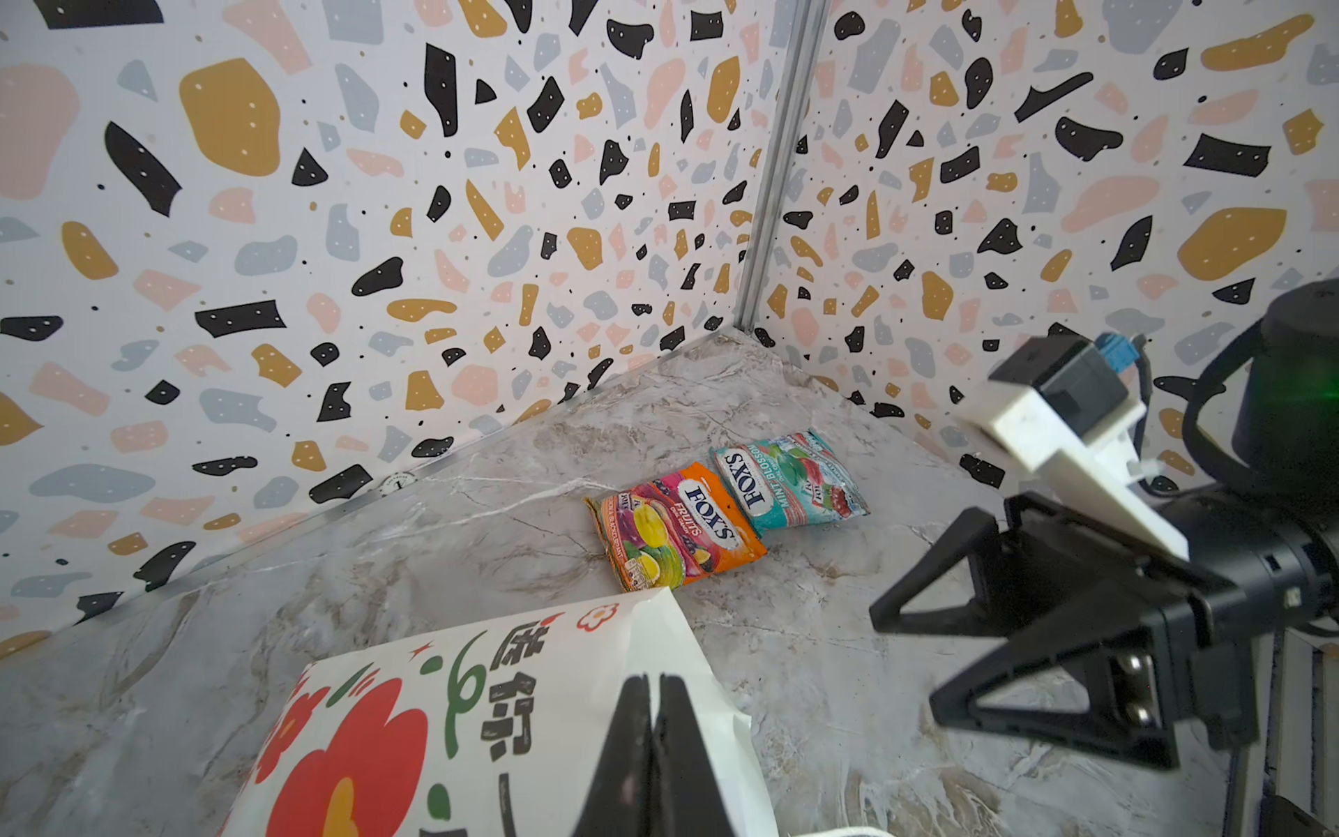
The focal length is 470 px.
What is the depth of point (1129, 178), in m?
0.472
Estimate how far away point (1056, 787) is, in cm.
37.9
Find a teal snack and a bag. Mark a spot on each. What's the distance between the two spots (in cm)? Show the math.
Teal snack: at (792, 486), depth ≈ 52.9 cm
Bag: at (676, 533), depth ≈ 47.8 cm
Difference across the image ≈ 13.9 cm
Depth difference = 52.9 - 47.8 = 5.1 cm
Straight-line distance = √(difference across the image² + depth difference²) = √(13.9² + 5.1²) = 14.8 cm
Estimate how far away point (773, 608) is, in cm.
46.5
